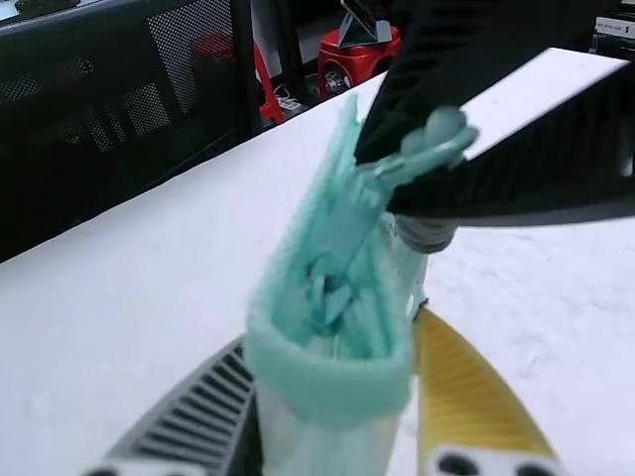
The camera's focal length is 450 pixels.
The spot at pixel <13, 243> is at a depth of 59.4 cm.
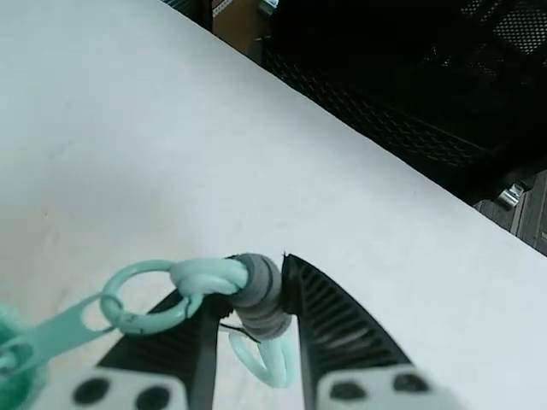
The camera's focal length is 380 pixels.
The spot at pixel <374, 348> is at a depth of 9.0 cm.
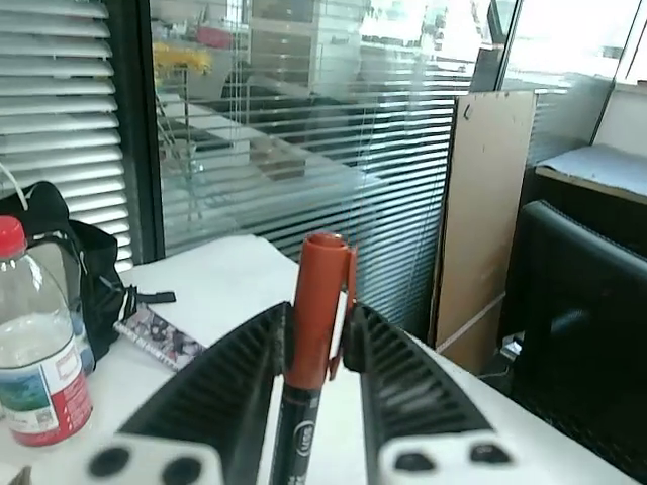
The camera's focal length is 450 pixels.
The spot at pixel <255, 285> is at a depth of 66.9 cm.
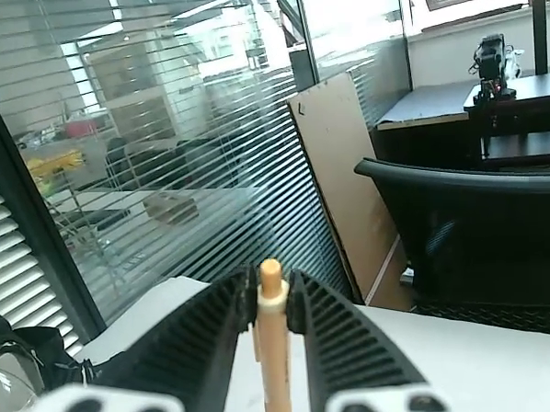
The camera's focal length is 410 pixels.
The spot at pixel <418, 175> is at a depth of 54.4 cm.
